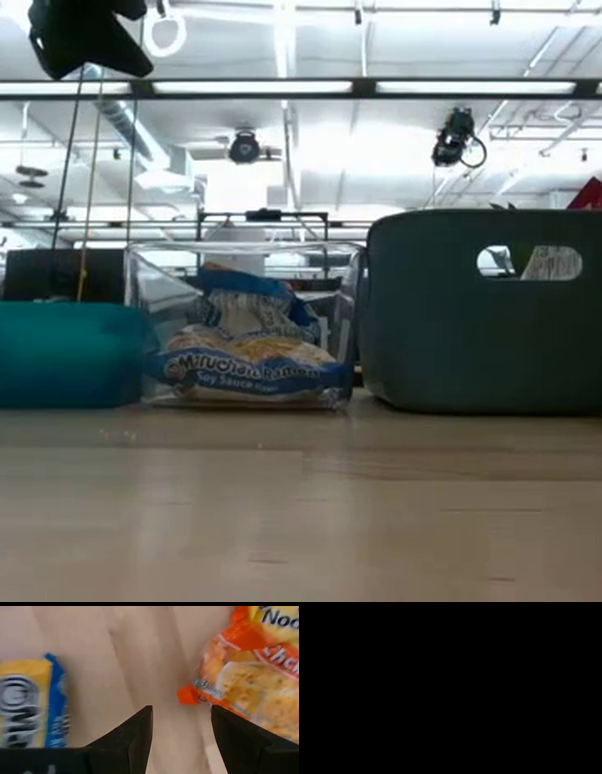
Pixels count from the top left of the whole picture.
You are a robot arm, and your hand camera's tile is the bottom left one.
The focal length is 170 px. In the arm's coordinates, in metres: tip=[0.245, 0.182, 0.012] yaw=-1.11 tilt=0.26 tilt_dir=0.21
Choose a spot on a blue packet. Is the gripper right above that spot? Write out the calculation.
Blue packet: pixel (29, 710)
Spot straight below the gripper: (180, 704)
Error right in the image ≈ -0.093 m
Error up in the image ≈ 0.003 m
Image right, in the arm's axes = (cos(yaw), sin(yaw)) = (cos(-1.11), sin(-1.11)) = (0.445, -0.896)
Image up, in the arm's axes = (-sin(yaw), cos(yaw)) = (0.896, 0.445)
Move = error right × image right + error up × image up = -0.093 × (0.445, -0.896) + 0.003 × (0.896, 0.445) = (-0.039, 0.085) m
Goal = tip + move = (0.245, 0.182) + (-0.039, 0.085) = (0.206, 0.267) m
Distance to move = √((-0.039)² + 0.085²) = 0.094 m
Lined up (within 0.02 m)? 0.094 ≥ 0.02, so no
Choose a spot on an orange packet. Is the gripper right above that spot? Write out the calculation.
Orange packet: pixel (275, 671)
Spot straight below the gripper: (180, 704)
Error right in the image ≈ 0.062 m
Error up in the image ≈ 0.025 m
Image right, in the arm's axes = (cos(yaw), sin(yaw)) = (cos(-1.11), sin(-1.11)) = (0.445, -0.896)
Image up, in the arm's axes = (-sin(yaw), cos(yaw)) = (0.896, 0.445)
Move = error right × image right + error up × image up = 0.062 × (0.445, -0.896) + 0.025 × (0.896, 0.445) = (0.050, -0.044) m
Goal = tip + move = (0.245, 0.182) + (0.050, -0.044) = (0.295, 0.138) m
Distance to move = √(0.050² + (-0.044)²) = 0.067 m
Lined up (within 0.02 m)? 0.067 ≥ 0.02, so no
